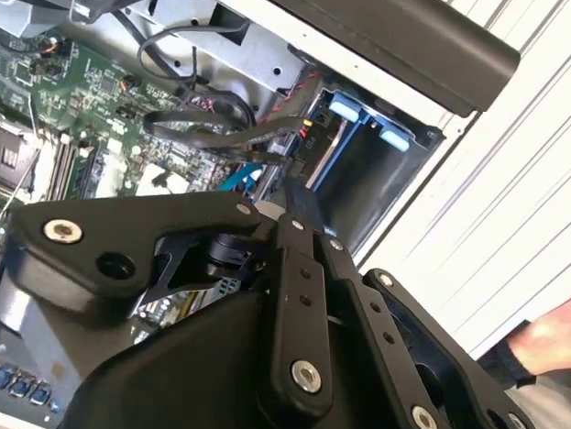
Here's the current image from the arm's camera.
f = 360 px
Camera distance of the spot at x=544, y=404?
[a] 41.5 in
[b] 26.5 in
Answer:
b
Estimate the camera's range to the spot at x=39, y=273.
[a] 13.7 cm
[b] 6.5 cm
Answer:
b
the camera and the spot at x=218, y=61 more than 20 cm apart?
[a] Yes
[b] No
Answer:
a
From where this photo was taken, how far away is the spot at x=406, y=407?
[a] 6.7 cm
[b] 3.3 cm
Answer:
a
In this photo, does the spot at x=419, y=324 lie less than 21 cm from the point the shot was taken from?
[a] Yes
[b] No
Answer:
a
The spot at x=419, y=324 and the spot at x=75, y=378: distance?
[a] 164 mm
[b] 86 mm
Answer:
b
